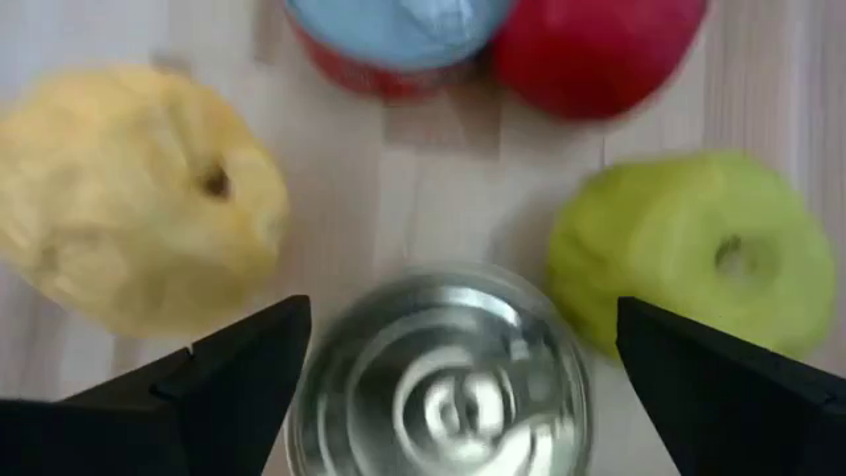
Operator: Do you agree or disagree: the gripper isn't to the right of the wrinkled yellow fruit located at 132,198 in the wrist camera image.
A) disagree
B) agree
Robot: A
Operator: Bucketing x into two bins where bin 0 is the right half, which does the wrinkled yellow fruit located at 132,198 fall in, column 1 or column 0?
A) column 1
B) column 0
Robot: A
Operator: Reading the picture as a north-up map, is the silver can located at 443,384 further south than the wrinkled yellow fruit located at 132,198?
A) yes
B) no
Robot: A
